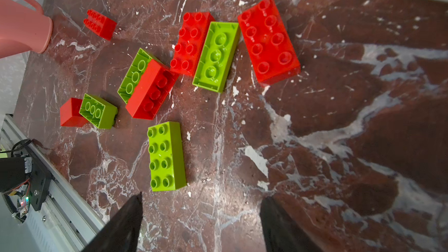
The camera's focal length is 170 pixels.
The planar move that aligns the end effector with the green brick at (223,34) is 2.7cm right and 6.7cm up.
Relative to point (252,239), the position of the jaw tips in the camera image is higher.
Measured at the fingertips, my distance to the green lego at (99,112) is 21.3cm.
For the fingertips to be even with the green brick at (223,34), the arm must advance 12.1cm.
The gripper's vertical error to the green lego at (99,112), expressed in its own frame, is 3.4cm down.
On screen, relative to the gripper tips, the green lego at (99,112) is higher.
